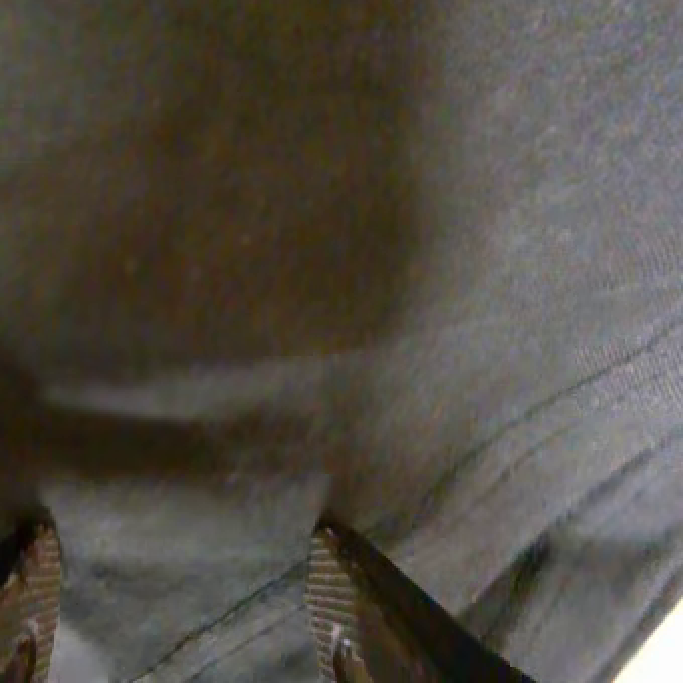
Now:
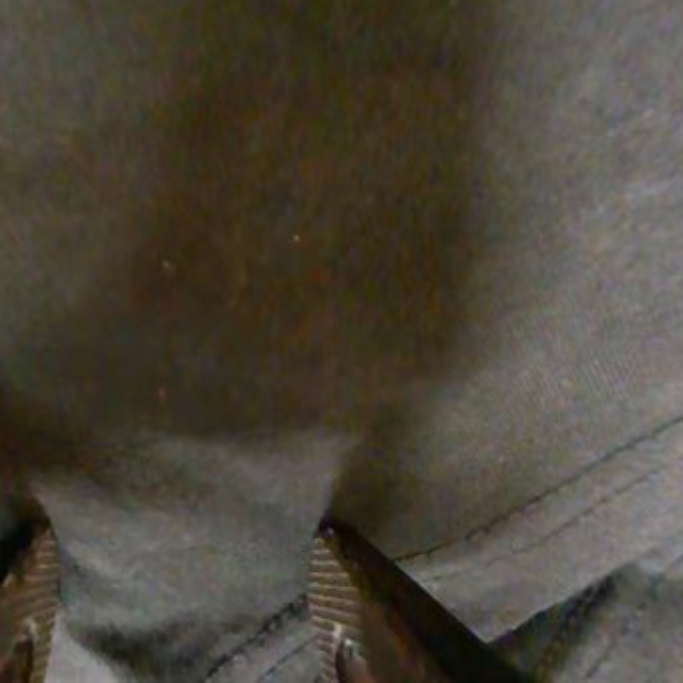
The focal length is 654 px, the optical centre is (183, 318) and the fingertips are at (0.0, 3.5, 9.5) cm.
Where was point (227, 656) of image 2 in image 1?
[193, 634]
